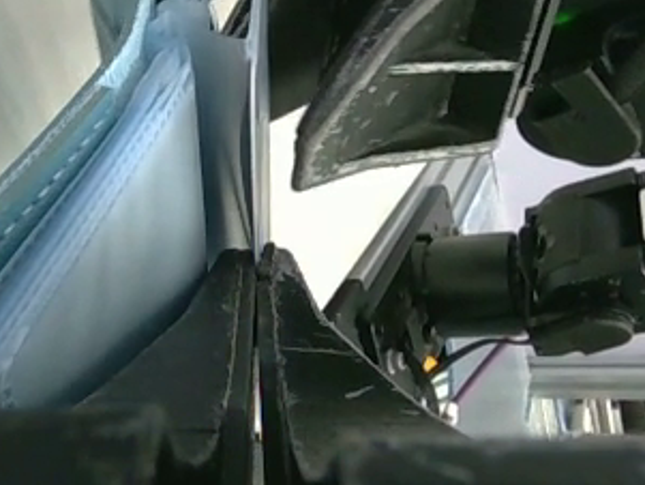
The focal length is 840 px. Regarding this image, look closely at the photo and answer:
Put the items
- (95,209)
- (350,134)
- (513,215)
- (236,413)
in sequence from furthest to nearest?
(513,215), (350,134), (95,209), (236,413)

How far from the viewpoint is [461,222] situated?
0.661m

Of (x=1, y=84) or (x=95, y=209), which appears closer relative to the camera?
(x=95, y=209)

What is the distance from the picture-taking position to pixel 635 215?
1.477 feet

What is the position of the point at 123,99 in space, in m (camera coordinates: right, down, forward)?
(-0.028, -0.020, 0.114)

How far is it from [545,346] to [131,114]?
0.406 meters

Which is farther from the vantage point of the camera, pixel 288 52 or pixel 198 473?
pixel 288 52

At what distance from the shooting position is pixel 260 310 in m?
0.112

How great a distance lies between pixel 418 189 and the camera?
1.870ft

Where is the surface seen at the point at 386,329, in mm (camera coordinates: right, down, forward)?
(34, 46, 466)

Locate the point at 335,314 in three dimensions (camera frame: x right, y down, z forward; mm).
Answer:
(6, 35, 422)

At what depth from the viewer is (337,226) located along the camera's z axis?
1.436ft

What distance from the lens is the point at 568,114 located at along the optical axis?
31.0 centimetres

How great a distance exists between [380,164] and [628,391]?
2.478ft

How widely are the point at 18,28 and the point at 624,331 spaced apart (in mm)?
350

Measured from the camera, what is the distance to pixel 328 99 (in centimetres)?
17.2

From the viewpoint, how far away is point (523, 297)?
19.18 inches

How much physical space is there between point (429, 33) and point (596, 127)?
0.451ft

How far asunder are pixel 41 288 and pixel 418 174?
0.500 metres

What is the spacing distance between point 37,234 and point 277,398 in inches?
1.45

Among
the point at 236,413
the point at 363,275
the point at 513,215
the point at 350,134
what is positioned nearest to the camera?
the point at 236,413

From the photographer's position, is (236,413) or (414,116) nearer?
(236,413)

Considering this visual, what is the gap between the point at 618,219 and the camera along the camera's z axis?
455mm
